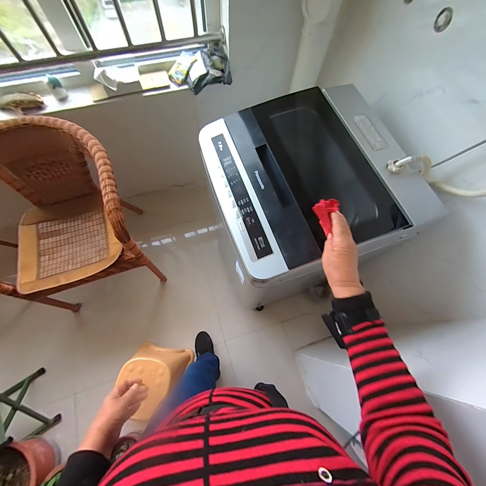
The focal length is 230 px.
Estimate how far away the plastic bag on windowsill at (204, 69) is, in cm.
102.0
